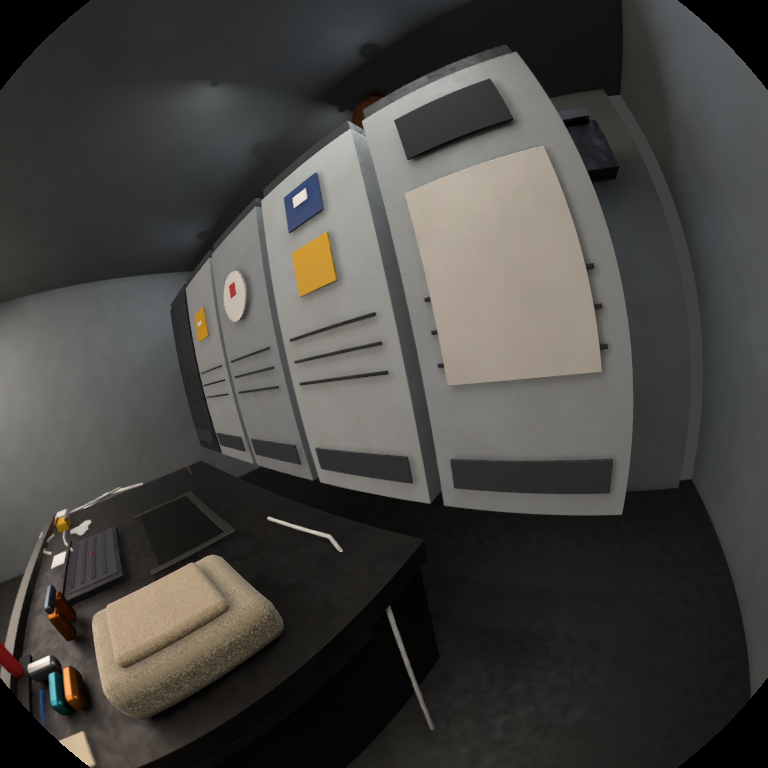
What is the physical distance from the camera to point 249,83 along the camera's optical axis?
79.2 centimetres

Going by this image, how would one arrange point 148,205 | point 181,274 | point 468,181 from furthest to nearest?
point 181,274 > point 148,205 > point 468,181

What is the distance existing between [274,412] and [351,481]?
1.694ft

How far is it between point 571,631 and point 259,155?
3.207m

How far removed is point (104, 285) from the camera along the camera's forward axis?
2089mm

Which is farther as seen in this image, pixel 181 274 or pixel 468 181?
pixel 181 274

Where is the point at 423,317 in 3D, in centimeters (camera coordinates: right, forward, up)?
(10.7, 77.1, 18.0)

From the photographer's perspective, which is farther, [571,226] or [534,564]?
[534,564]

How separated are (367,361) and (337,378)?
14.6 centimetres

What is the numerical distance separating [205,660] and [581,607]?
143.7 cm

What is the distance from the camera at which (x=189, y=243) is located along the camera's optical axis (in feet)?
7.622

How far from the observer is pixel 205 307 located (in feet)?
5.250

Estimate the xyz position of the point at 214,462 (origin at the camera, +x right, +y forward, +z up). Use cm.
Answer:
(-214.7, 317.2, -99.5)

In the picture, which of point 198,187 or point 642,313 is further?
point 198,187

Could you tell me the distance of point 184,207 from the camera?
1.696m

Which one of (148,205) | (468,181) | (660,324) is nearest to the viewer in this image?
(468,181)

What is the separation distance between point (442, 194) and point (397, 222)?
159 millimetres

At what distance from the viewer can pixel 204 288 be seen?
61.64 inches

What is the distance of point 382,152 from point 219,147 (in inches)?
55.97

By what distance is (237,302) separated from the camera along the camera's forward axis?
1.279 meters

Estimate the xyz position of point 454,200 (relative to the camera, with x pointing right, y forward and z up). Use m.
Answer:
(0.177, 0.619, 0.462)

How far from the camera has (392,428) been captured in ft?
3.038

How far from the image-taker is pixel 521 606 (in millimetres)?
984
